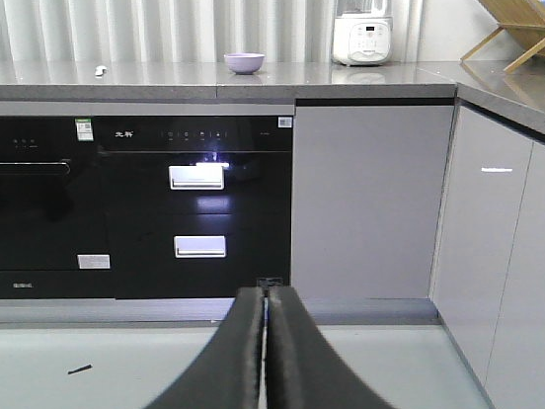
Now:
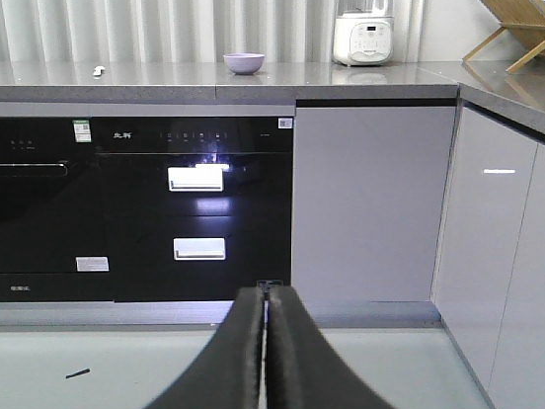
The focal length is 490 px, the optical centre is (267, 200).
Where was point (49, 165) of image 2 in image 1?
[52, 164]
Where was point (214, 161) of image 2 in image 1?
[215, 160]
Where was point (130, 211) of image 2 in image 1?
[132, 210]
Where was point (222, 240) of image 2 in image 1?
[223, 238]
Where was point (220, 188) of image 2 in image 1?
[221, 186]
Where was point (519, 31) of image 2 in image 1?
[517, 31]
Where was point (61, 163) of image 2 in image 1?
[63, 161]
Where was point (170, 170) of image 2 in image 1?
[171, 168]
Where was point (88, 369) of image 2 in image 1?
[90, 366]
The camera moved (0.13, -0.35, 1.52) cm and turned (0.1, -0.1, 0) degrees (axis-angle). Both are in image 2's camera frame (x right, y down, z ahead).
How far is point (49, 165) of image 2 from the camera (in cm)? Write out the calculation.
Match in image 1: (52, 164)
Lens distortion: small
With the camera's turn undone = (52, 164) rotated by (-0.1, 0.1, 0) degrees = (53, 165)
Disparity in x = 53 - 49 = 4 px, too small to triangulate
Estimated depth ≈ 144.5 cm
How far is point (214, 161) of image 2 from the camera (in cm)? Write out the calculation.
Match in image 1: (215, 160)
Lens distortion: small
With the camera's turn undone = (215, 160) rotated by (-0.1, 0.1, 0) degrees = (216, 161)
Disparity in x = 216 - 214 = 2 px, too small to triangulate
Estimated depth ≈ 145.6 cm
